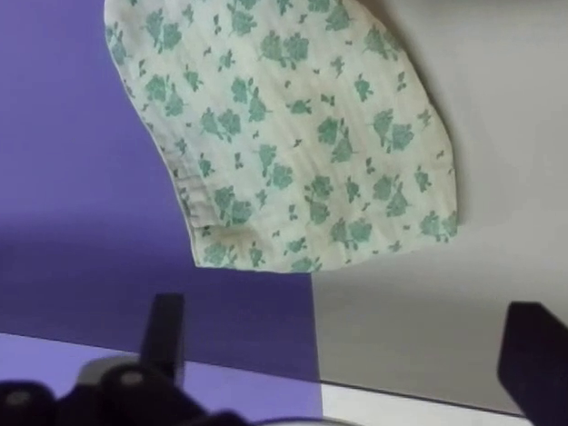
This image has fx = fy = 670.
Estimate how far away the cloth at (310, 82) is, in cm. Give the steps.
Actual size ≈ 15.5 cm
Edge pixels: (156, 146), (400, 46)
Apparent size = √((400 - 156)² + (146 - 46)²) = 264 px
Depth = focal length · actual size / apparent size = 670 · 15.5 / 264 = 39.3 cm
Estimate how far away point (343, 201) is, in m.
0.418
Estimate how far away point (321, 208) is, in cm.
41.0
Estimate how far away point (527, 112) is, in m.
0.394
